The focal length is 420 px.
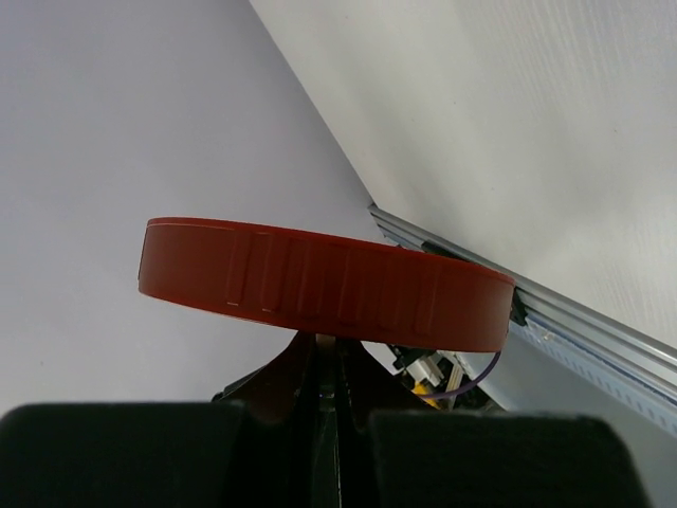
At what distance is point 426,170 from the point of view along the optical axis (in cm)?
47.0

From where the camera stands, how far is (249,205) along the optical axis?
2.441 ft

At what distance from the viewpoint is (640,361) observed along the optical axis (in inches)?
13.75

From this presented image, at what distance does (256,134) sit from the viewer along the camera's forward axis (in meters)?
0.71

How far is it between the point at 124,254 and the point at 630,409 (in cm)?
73.6

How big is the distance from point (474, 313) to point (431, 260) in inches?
0.76

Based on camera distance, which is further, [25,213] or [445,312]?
[25,213]

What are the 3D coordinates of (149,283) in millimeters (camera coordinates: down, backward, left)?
(6, -105, 48)

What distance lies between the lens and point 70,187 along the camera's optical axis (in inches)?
25.19

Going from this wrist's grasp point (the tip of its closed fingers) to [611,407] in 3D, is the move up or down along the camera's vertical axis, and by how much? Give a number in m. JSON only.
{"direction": "down", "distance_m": 0.149}

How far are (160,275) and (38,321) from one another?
2.453 feet

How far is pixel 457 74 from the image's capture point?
0.30 metres

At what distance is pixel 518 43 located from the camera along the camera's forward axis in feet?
0.78

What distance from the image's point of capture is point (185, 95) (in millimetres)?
653

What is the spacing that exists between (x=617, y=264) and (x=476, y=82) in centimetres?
16.4

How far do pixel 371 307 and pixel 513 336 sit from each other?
0.57 m

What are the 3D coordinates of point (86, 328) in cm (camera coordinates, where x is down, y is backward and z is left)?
(12.3, -71.3, 43.8)

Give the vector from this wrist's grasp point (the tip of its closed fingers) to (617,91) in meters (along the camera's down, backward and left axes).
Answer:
(-0.103, -0.056, -0.143)

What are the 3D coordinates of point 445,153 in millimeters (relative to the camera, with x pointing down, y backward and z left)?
(-101, -402, -105)

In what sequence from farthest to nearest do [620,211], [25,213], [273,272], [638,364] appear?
[25,213] → [638,364] → [620,211] → [273,272]

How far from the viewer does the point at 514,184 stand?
33.8 centimetres

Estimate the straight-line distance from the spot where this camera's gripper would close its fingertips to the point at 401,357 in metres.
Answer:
0.40

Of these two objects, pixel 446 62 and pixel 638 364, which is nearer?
pixel 446 62

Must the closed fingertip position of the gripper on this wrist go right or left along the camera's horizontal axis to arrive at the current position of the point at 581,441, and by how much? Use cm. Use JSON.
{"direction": "right", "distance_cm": 2.3}

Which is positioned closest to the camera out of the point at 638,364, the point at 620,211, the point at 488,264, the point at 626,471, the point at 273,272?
the point at 626,471

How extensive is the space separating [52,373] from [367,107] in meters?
0.70

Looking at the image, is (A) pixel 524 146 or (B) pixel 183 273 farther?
(A) pixel 524 146
